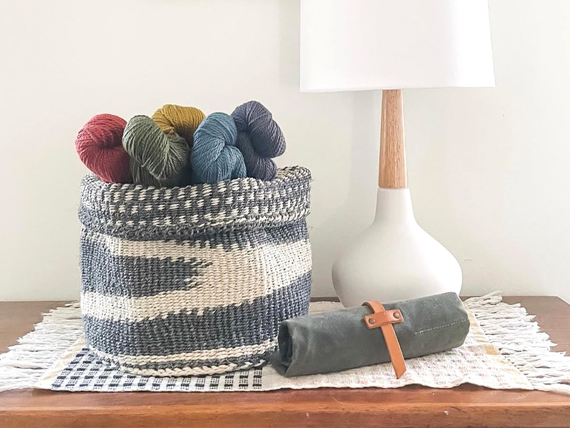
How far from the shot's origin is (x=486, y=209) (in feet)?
3.80

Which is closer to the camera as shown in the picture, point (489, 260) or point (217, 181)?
point (217, 181)

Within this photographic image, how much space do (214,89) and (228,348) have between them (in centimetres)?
51

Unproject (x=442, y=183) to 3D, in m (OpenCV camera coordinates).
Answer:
(0.28, -0.05, 1.15)

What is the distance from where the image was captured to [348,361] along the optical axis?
774 mm

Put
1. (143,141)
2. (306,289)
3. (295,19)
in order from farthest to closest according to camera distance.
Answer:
(295,19) → (306,289) → (143,141)

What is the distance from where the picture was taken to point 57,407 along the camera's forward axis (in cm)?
69

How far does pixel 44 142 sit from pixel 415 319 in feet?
2.34

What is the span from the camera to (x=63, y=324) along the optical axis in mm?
996

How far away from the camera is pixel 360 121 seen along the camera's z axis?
3.71 ft

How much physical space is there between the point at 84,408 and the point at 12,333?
1.11ft

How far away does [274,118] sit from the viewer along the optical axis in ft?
3.73

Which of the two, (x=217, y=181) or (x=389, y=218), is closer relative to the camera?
(x=217, y=181)

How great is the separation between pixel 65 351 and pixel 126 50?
1.72 feet

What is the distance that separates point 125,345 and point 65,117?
501 millimetres

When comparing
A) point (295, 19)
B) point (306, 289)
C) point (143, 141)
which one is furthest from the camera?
point (295, 19)

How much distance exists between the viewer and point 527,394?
72 cm

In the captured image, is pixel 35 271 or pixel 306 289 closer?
pixel 306 289

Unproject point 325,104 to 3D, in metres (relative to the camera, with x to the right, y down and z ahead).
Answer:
(0.07, -0.19, 1.12)

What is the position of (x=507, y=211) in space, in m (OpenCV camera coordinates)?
(0.40, 0.00, 1.16)

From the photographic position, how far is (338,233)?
115 centimetres

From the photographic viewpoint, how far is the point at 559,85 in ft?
3.70

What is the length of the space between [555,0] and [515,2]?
0.23 ft
